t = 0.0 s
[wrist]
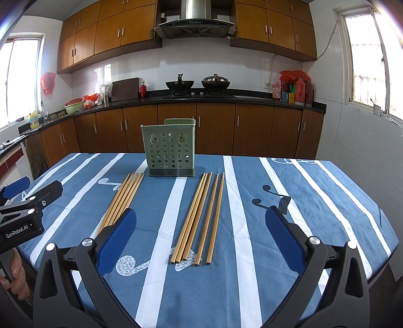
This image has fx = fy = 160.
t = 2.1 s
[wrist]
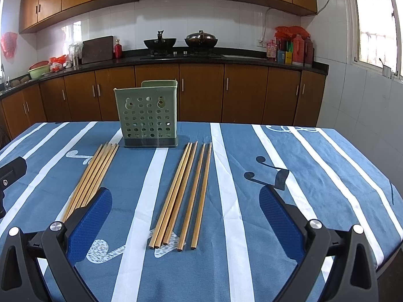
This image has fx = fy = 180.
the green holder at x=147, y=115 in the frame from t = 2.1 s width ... 13.1 cm
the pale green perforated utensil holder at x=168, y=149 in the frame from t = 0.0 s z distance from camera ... 38.5 cm
